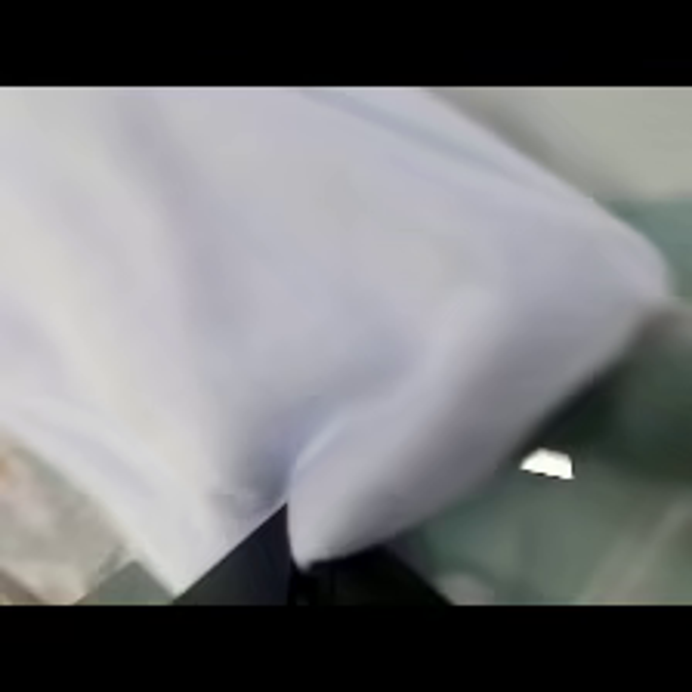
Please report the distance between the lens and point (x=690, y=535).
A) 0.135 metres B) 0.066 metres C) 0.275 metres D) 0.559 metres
A
